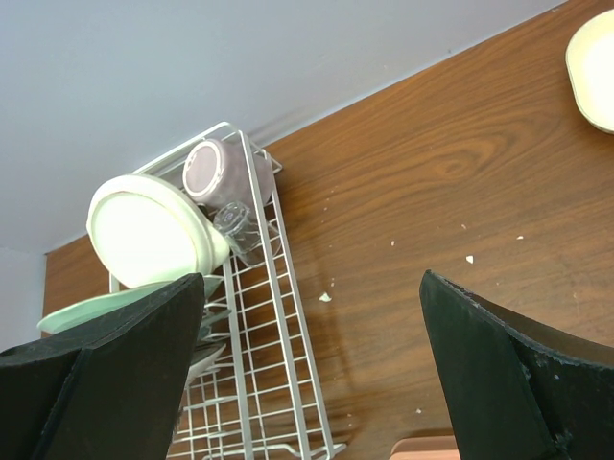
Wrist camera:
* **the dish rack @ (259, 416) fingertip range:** 16.0 in
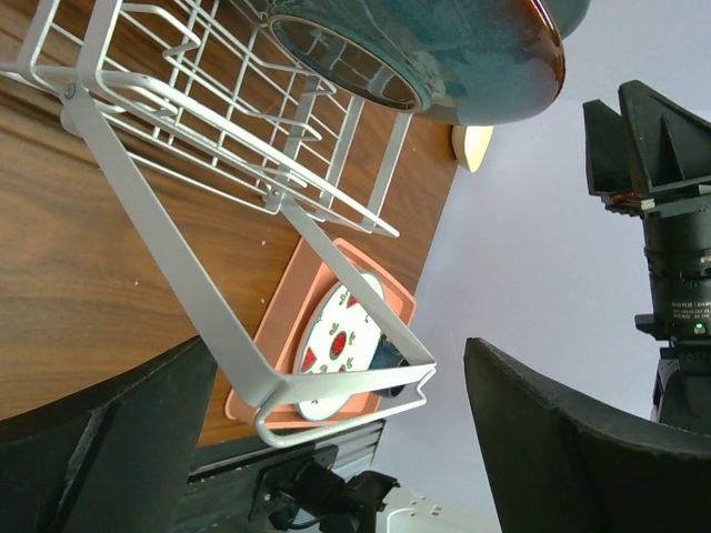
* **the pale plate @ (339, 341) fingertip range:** 17.3 in
